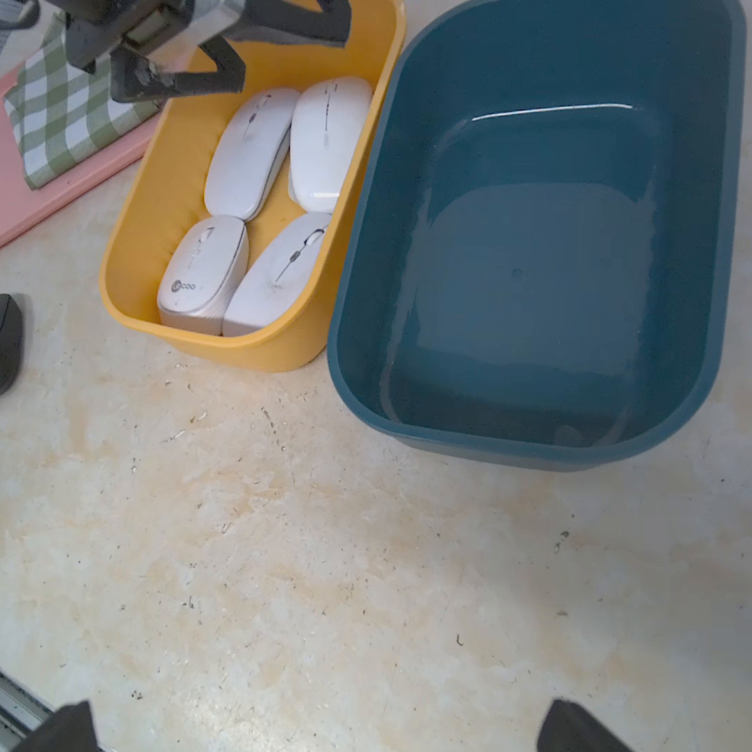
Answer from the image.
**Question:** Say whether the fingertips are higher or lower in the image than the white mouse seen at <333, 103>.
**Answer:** lower

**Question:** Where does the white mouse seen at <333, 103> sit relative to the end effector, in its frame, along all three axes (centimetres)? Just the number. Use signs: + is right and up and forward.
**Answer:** [+0.4, +13.5, +30.7]

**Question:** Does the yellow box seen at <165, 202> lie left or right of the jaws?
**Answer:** left

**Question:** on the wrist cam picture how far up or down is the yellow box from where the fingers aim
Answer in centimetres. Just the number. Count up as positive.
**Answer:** +8.0

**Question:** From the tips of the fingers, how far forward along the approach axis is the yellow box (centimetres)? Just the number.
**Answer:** 30.6

